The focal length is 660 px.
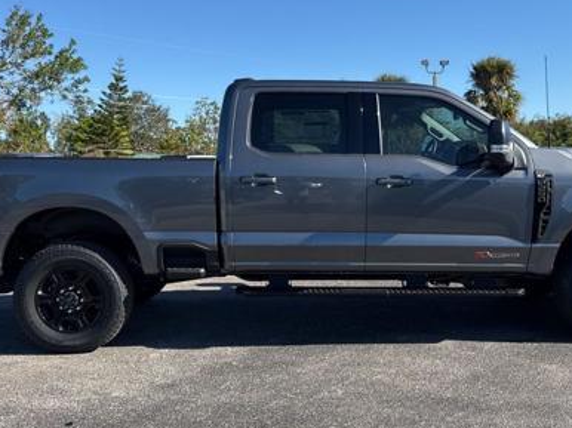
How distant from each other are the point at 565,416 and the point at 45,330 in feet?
12.4

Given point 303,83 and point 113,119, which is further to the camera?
point 113,119

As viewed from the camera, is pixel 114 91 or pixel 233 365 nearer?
pixel 233 365

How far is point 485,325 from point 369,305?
4.14 feet

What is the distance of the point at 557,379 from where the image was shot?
4.45 meters

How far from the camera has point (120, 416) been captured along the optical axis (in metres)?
3.97

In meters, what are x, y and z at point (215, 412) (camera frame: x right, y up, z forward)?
(-0.42, -1.20, 4.00)

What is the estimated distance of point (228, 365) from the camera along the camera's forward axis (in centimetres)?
489

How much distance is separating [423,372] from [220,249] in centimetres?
182

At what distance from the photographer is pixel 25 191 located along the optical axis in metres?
5.13

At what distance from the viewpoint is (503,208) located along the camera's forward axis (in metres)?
5.16

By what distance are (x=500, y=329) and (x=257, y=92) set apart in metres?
2.96

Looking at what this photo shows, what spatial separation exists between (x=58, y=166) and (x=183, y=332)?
5.91 ft

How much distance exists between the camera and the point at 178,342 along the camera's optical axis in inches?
218

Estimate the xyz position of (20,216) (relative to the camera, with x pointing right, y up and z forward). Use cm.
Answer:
(-206, -2, 517)

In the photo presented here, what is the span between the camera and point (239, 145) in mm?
5243

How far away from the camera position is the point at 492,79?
32246mm

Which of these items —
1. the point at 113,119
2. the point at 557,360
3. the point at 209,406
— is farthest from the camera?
the point at 113,119

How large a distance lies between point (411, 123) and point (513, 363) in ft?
6.62

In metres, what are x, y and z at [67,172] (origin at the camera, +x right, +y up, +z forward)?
(-1.69, 0.32, 5.13)

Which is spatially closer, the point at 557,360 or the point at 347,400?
the point at 347,400

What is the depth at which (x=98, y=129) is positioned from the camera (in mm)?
47618

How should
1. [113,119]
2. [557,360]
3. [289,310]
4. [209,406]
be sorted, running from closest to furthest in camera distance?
[209,406] → [557,360] → [289,310] → [113,119]
